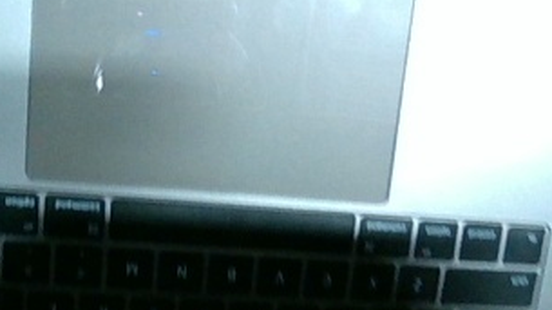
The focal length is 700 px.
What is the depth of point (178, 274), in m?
0.266
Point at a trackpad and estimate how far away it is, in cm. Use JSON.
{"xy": [216, 82], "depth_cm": 25.4}
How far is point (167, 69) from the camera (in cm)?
25.1
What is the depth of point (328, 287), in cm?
27.6
